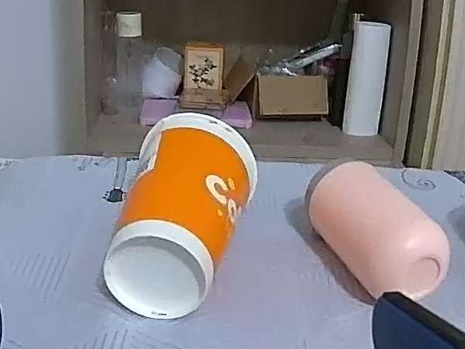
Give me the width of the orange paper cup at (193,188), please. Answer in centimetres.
6.5 centimetres

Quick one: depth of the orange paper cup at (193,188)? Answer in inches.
13.4 inches

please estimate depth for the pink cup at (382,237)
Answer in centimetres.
32.4 centimetres

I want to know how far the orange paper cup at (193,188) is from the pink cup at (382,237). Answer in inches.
4.6 inches

